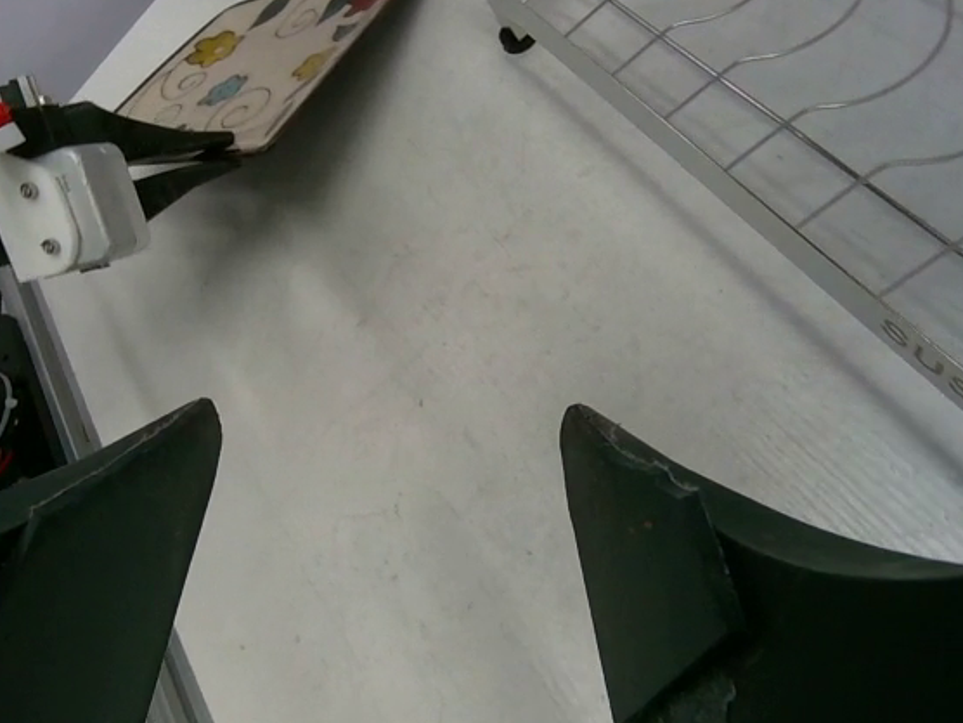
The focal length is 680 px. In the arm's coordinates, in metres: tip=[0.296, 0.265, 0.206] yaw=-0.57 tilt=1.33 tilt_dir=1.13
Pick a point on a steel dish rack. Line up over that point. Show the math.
Steel dish rack: at (788, 52)
Where the gripper would land: (598, 527)
Offset right in the picture ≈ 0.119 m
Offset up in the picture ≈ 0.215 m
Picture right, in the arm's axes = (cos(yaw), sin(yaw)) = (cos(-0.57), sin(-0.57)) = (0.842, -0.540)
Picture up, in the arm's axes = (-sin(yaw), cos(yaw)) = (0.540, 0.842)
Move = offset right × picture right + offset up × picture up = 0.119 × (0.842, -0.540) + 0.215 × (0.540, 0.842) = (0.216, 0.117) m
Target = tip + move = (0.296, 0.265) + (0.216, 0.117) = (0.512, 0.382) m
Length of the move = √(0.216² + 0.117²) = 0.246 m
Lined up to begin with (within 0.02 m)? 0.246 ≥ 0.02, so no
